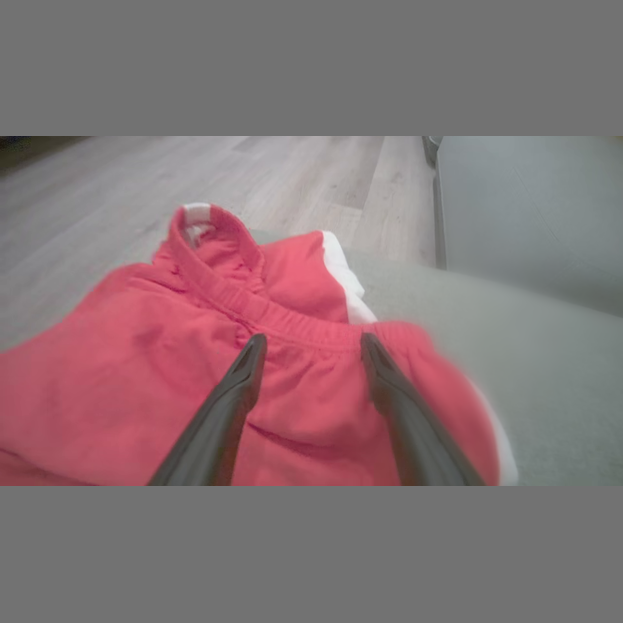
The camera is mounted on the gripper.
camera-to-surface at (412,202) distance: 1.006 metres
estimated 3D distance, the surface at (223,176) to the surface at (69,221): 0.592 metres
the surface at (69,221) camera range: 0.786 metres
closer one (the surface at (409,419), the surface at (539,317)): The surface at (409,419)
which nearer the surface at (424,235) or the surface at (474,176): The surface at (474,176)
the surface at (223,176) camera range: 1.021 metres
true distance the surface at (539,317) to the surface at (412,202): 1.003 metres
